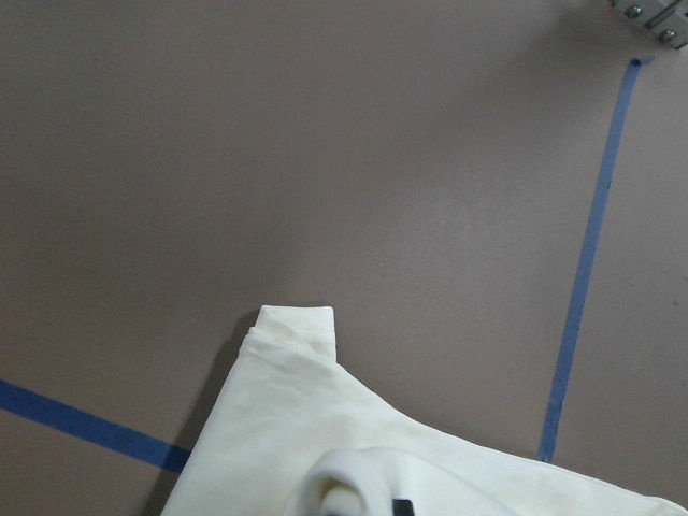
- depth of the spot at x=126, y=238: 0.23 m
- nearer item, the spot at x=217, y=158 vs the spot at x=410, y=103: the spot at x=217, y=158
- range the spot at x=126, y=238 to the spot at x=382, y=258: 0.13 m
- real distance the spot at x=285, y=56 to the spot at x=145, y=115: 0.08 m
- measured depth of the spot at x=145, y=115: 0.24 m
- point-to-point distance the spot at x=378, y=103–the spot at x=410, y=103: 0.02 m
